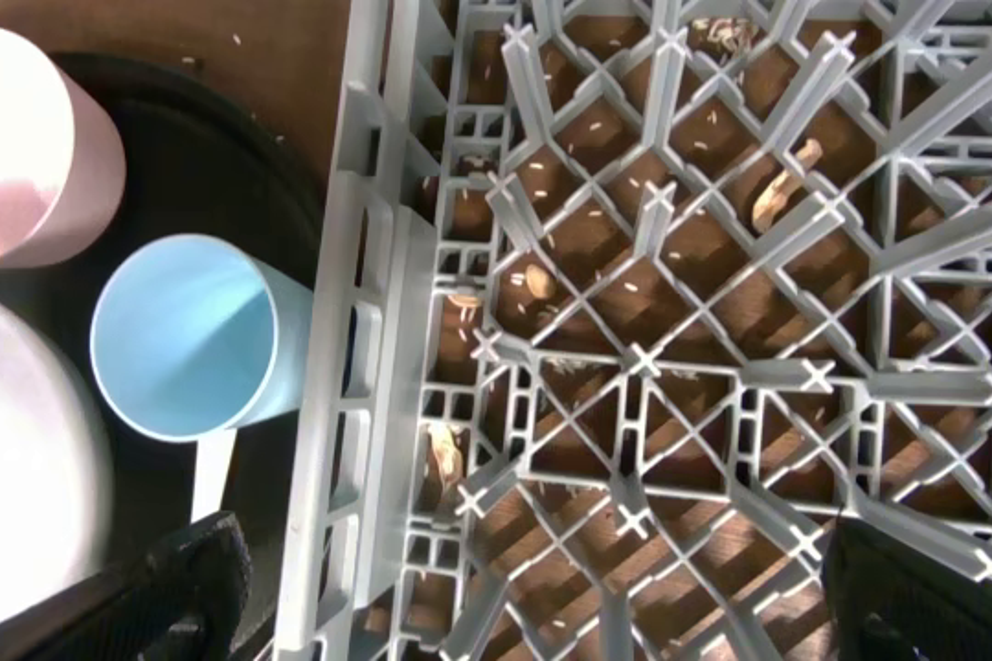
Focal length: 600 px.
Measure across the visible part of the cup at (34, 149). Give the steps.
True span ~ 10.5 cm
Endpoints: (34, 46), (34, 265)
Apparent span = 265 - 46 = 219 px
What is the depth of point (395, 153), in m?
0.235
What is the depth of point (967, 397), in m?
0.188
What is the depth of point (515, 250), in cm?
27.9
